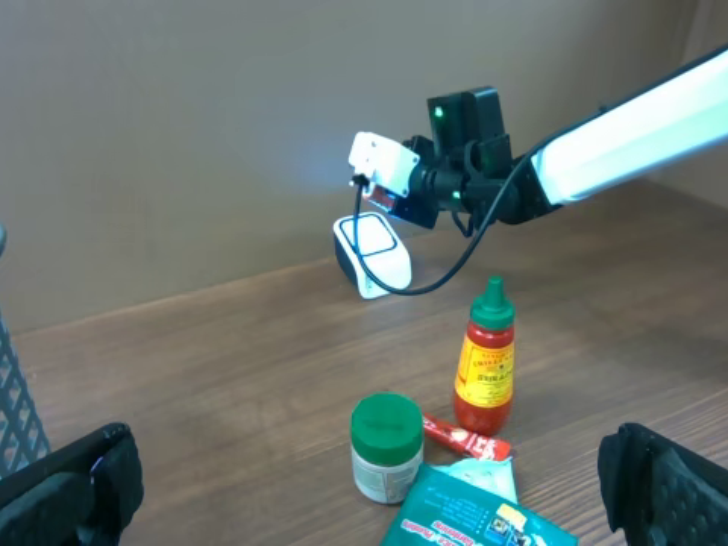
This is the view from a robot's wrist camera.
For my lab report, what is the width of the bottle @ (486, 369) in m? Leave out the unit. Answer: 0.049
